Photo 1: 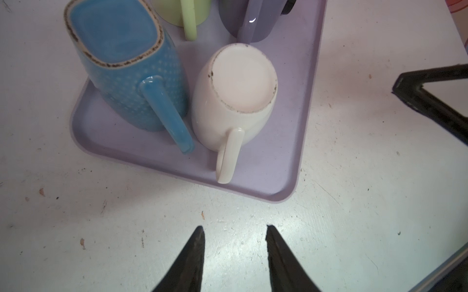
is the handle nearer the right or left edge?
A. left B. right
A.
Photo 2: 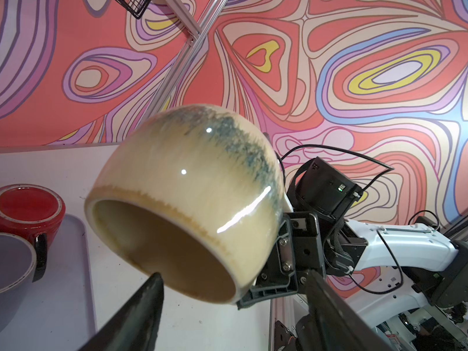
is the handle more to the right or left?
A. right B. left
B.
